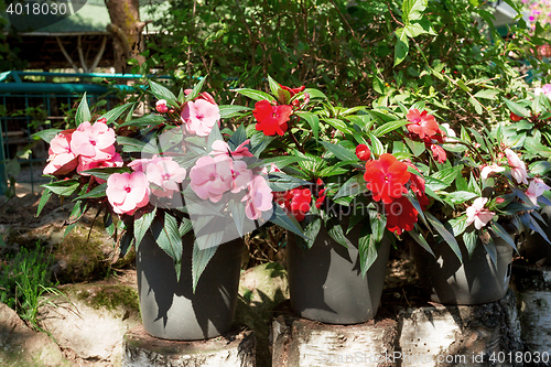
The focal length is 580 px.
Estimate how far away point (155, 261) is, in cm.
89.2
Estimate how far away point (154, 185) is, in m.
0.79
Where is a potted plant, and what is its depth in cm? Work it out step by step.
Pixel: (170, 201)
Endpoints: (84, 97), (231, 320)
Size in pixels = sqrt((231 - 84)^2 + (320 - 97)^2) = 267 px
Real size ≈ 37.8 cm
Depth = focal length * real size / size in pixels = 580 * 37.8 / 267 = 82.1 cm
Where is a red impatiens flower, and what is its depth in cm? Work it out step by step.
Pixel: (387, 177)
Endpoints: (382, 153), (389, 203)
Size in pixels = sqrt((389 - 382)^2 + (203 - 153)^2) = 50 px
Real size ≈ 7.1 cm
Depth = focal length * real size / size in pixels = 580 * 7.1 / 50 = 82.4 cm
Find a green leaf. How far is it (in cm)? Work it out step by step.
Pixel: (169, 239)
Endpoints: (161, 218), (179, 279)
Size in pixels = sqrt((179 - 161)^2 + (279 - 218)^2) = 64 px
Real size ≈ 8.8 cm
Depth = focal length * real size / size in pixels = 580 * 8.8 / 64 = 79.8 cm
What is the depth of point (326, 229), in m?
0.94
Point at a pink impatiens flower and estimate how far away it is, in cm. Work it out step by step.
Pixel: (211, 179)
Endpoints: (197, 160), (223, 194)
Size in pixels = sqrt((223 - 197)^2 + (194 - 160)^2) = 43 px
Real size ≈ 5.6 cm
Depth = focal length * real size / size in pixels = 580 * 5.6 / 43 = 75.5 cm
